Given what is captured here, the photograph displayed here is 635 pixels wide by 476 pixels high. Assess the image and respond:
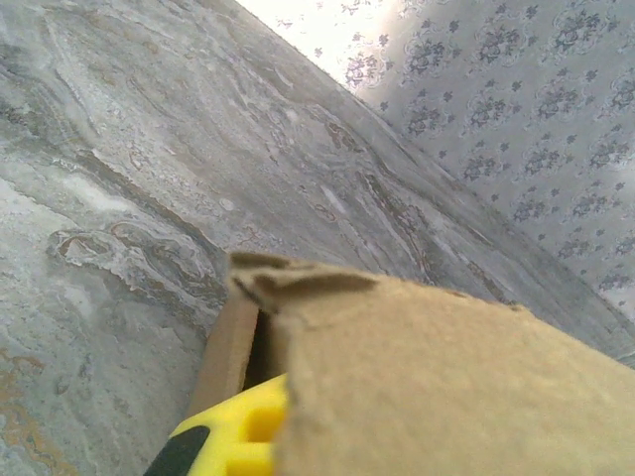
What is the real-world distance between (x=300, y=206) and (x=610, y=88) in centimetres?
45.8

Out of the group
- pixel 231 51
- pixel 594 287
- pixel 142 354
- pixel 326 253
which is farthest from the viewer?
pixel 594 287

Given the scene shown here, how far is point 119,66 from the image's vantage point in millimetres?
286

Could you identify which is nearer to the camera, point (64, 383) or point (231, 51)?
point (64, 383)

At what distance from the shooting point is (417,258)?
0.38m

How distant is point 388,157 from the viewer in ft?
1.61

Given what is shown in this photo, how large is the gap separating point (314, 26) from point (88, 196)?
40.3 cm

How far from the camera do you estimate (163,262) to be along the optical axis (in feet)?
0.70

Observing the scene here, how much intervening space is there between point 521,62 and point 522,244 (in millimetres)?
265

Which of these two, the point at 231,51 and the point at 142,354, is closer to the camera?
the point at 142,354

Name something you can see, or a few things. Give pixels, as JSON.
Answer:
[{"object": "box", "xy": [446, 377]}]

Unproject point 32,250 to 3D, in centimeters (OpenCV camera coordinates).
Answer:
(-13.2, 0.5, 17.6)

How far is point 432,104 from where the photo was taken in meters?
0.54

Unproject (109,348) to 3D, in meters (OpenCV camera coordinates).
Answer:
(-0.094, 0.049, 0.171)

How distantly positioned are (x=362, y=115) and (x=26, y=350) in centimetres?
45.5

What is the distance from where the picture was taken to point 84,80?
0.26 m

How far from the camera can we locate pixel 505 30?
18.54 inches

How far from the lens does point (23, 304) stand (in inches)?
6.34
